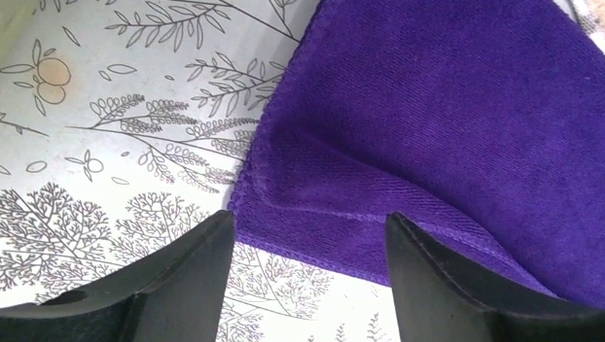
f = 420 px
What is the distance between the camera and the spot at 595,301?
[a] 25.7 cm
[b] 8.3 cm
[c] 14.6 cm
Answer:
[a]
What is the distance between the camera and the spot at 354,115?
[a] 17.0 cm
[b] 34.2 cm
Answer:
[a]
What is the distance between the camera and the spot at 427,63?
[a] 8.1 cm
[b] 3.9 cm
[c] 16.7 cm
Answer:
[c]
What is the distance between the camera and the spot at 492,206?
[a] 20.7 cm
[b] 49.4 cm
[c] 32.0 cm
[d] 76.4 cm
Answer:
[a]
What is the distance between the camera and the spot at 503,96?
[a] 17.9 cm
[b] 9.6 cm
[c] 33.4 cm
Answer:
[a]
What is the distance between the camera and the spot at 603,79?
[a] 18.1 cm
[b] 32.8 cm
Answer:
[a]
